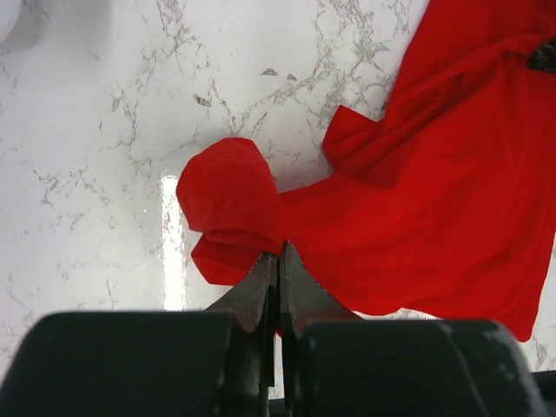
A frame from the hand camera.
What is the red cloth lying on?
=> The red cloth is lying on a white surface with grey marble-like speckles.
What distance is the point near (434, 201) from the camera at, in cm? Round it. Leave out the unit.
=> 30
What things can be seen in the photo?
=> Red cloth, dark gripper, white speckled surface, part of a white object
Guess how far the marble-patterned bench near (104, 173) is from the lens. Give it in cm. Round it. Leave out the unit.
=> 28
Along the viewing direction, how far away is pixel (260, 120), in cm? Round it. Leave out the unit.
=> 30
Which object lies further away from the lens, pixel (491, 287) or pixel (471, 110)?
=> pixel (491, 287)
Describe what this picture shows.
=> A dark gripper reaches over a pale, speckled surface and touches or holds a piece of rumpled fabric, in a view from above.
